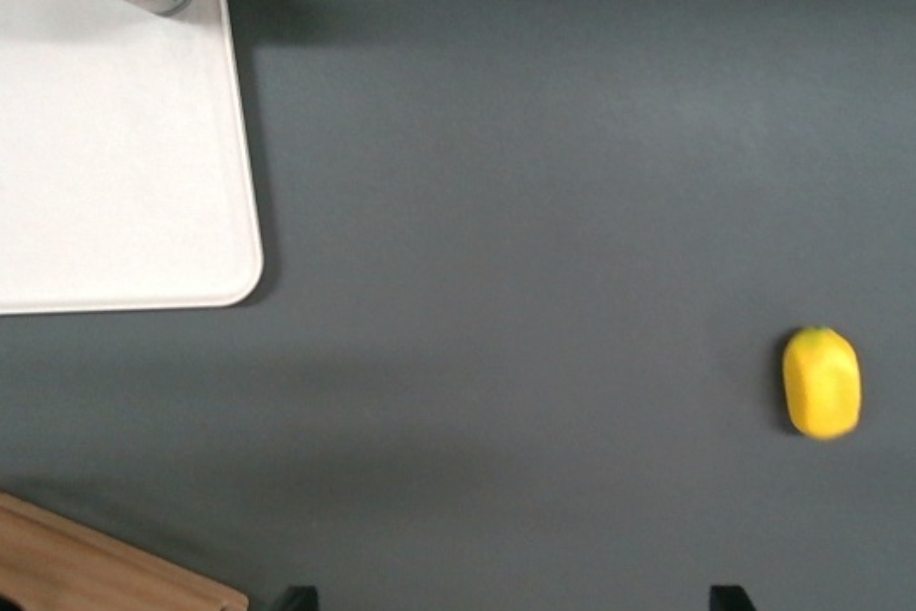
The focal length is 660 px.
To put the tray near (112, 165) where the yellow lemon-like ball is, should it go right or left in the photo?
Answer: right
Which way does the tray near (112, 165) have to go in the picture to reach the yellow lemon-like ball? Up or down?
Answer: down
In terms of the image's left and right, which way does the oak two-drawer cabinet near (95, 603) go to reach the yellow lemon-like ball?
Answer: right
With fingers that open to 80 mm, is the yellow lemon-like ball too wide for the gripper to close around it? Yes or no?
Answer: no
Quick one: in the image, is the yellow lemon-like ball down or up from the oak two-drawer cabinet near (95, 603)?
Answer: up
